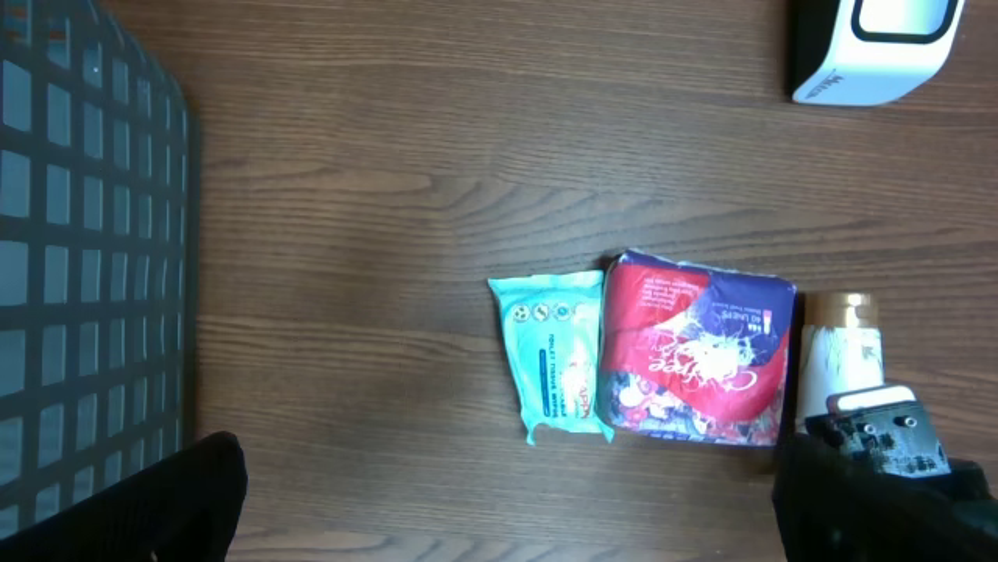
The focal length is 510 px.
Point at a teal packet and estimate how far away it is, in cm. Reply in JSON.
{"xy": [549, 303], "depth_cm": 37.8}
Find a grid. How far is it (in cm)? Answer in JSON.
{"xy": [95, 147], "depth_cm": 25.5}
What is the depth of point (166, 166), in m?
0.329
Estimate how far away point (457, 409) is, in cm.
40.0
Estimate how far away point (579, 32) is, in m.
0.409
